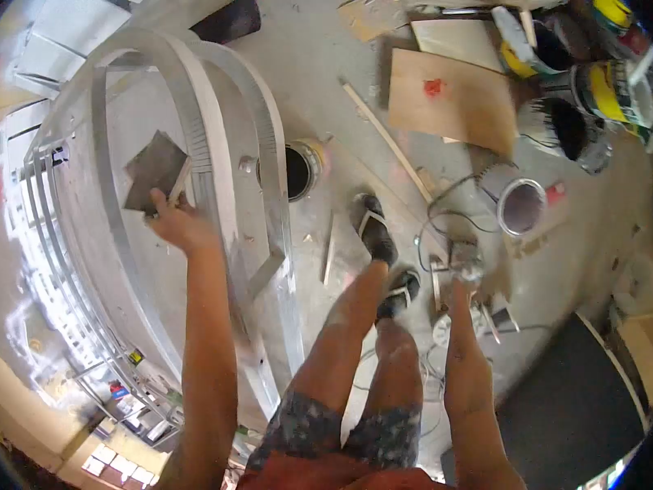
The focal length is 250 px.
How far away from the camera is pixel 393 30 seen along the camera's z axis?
53.7 cm

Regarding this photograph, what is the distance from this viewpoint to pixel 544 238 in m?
0.697

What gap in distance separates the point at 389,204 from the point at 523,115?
1.832 feet

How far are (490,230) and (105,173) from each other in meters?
1.179

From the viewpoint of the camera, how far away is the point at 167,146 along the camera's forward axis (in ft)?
1.030

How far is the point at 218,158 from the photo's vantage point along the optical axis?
33.5 cm

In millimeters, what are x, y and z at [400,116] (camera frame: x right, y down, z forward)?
(219, -371, 637)

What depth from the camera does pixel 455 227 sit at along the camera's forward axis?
2.510ft

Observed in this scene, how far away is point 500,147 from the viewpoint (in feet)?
2.023

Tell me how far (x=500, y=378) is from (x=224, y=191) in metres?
1.389

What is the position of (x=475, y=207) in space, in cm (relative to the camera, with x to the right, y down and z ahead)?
(49.6, -11.8, 71.8)

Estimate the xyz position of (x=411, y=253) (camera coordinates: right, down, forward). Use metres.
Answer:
(0.294, 0.030, 0.832)

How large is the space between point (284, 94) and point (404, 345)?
83.0 centimetres

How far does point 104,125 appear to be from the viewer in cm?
38.7

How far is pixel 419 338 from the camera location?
979mm

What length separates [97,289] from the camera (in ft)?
6.414

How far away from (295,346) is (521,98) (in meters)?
1.167

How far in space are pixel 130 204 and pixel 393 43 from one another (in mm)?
782
